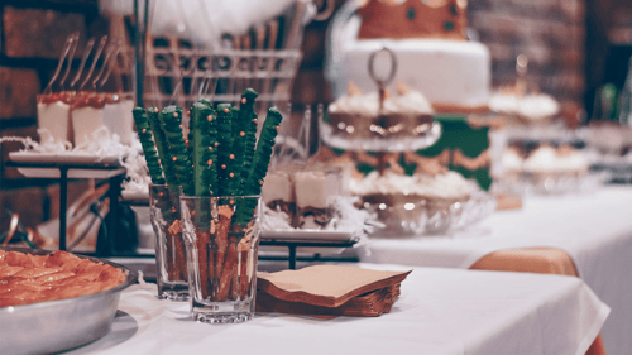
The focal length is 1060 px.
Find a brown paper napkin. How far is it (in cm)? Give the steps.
Position in the image: (329, 286)
Edges: (257, 287), (410, 272)
Size in the image = √((410 - 257)² + (287 - 272)²) = 154 px
Actual size ≈ 15.3 cm
Distance = focal length · actual size / size in the image = 1060 · 15.3 / 154 = 105.3 cm
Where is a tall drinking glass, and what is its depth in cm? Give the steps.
Position in the image: (221, 255)
Edges: (220, 197), (223, 322)
Size in the image = √((223 - 220)² + (322 - 197)²) = 125 px
Actual size ≈ 11.8 cm
Distance = focal length · actual size / size in the image = 1060 · 11.8 / 125 = 100.1 cm
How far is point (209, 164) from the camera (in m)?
0.991
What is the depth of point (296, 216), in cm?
127.5
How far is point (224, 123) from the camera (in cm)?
100.4
